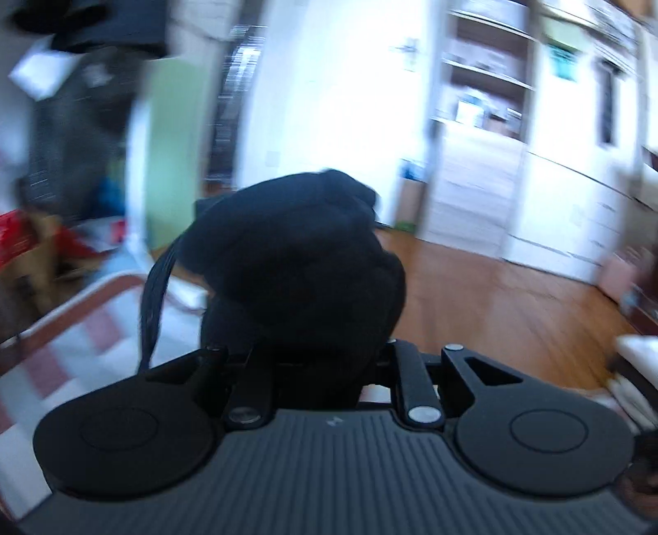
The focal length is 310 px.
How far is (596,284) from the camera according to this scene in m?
1.28

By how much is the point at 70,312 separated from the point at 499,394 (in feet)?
1.52

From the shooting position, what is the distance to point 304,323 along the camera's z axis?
0.09m

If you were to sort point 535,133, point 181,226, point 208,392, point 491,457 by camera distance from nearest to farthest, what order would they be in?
point 491,457
point 208,392
point 181,226
point 535,133

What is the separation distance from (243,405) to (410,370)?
0.05 metres

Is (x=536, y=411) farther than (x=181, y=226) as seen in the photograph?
No

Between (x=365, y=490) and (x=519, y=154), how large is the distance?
63.01 inches

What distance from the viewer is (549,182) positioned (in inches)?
47.71

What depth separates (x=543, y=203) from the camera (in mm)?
1254

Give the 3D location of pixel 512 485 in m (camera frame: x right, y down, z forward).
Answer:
(0.034, 0.040, 0.041)

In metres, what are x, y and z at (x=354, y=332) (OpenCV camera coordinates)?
(0.006, 0.018, 0.091)

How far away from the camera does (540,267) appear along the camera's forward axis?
1348mm

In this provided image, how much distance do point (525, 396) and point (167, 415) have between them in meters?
0.09

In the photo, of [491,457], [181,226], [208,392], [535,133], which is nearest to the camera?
[491,457]

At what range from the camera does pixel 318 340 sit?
0.299ft

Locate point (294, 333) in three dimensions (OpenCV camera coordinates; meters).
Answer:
(-0.012, 0.018, 0.091)

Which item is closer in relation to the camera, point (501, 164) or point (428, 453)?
point (428, 453)

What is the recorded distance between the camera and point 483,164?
1281 millimetres

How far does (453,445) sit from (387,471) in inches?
0.68

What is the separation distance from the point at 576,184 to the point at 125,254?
1825 millimetres

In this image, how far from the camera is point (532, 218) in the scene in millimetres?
1293

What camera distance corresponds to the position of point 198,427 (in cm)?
5.9

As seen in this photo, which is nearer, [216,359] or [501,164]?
[216,359]
